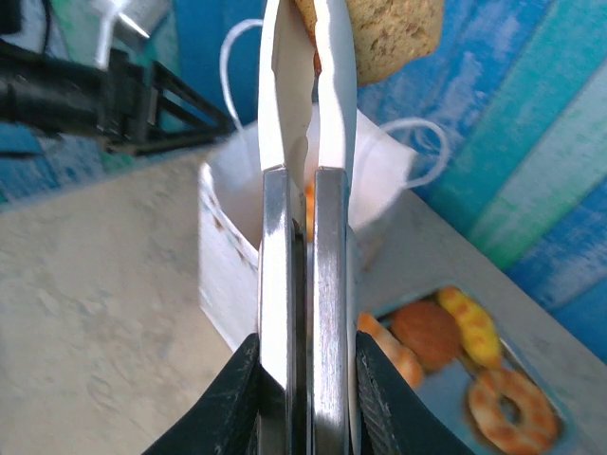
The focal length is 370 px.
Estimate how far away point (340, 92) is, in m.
0.099
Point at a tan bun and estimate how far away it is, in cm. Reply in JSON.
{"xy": [395, 32], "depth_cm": 12.6}
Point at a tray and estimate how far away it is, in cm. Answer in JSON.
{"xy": [443, 389], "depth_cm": 49.4}
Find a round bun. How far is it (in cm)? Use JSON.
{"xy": [424, 327], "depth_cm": 49.6}
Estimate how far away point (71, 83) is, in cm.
26.7
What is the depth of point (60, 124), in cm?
27.4
